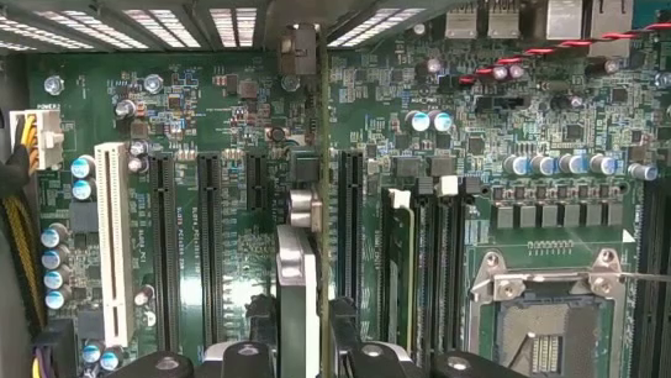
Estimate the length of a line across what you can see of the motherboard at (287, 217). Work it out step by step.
True span ≈ 27.5 cm
Edges: (40, 213), (641, 225)
Apparent span = √((641 - 40)² + (225 - 213)²) = 601 px
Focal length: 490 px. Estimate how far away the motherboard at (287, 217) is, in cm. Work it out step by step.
Depth = focal length × true span / apparent span = 490 × 27.5 / 601 = 22.4 cm
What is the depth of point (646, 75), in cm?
21.9
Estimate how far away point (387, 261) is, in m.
0.217
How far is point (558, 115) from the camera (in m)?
0.218
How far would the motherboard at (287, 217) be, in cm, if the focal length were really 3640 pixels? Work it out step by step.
Depth = focal length × true span / apparent span = 3640 × 27.5 / 601 = 166.6 cm
